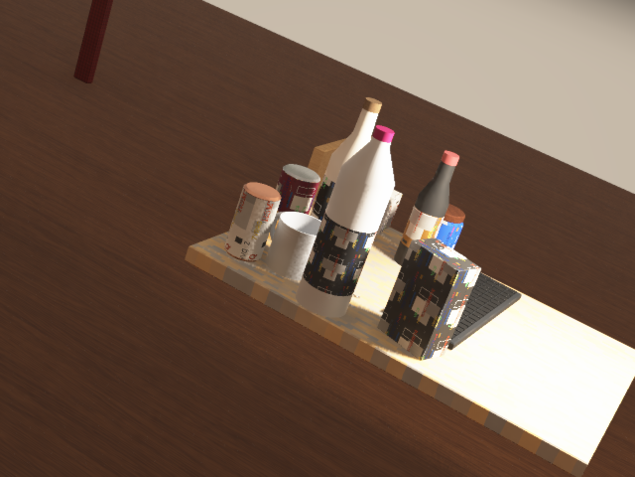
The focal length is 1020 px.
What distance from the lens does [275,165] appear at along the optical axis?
439.8 cm

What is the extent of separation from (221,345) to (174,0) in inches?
174.19

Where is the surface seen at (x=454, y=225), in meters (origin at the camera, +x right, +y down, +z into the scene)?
(0.263, -0.026, 1.962)

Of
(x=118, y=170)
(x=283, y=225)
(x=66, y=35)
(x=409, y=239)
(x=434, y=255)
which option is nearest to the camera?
(x=434, y=255)

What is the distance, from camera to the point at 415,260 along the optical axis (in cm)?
160.4

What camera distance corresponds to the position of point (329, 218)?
159.7cm

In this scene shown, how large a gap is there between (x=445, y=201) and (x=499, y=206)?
3.107 meters

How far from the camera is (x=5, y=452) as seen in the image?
214.1 centimetres

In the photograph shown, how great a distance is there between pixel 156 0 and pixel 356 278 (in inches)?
210.36

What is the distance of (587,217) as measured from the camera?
207.84 inches

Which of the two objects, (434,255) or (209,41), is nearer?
(434,255)

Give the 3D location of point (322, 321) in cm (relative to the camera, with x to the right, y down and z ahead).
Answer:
(0.9, 13.2, 163.2)

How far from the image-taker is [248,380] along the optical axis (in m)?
2.723

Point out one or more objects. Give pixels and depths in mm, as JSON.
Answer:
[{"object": "mug", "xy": [292, 243], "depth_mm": 1706}]

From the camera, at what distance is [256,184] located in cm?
172.7

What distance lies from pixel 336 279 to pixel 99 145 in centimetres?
250.8

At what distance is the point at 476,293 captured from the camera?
6.220ft

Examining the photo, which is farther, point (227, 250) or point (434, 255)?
point (227, 250)
